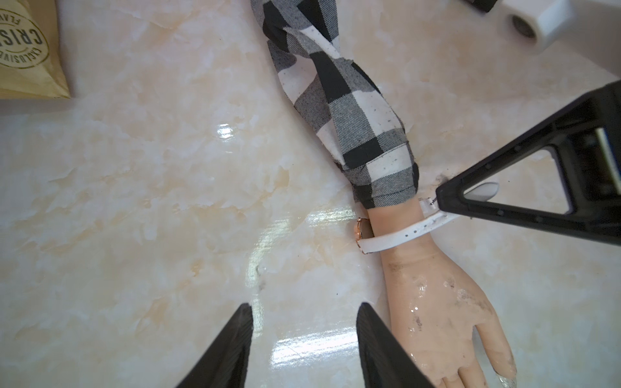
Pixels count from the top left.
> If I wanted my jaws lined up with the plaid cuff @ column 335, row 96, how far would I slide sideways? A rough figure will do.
right 2cm
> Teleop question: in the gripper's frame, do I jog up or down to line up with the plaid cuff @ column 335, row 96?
up
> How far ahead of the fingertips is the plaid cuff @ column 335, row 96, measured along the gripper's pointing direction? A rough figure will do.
11cm
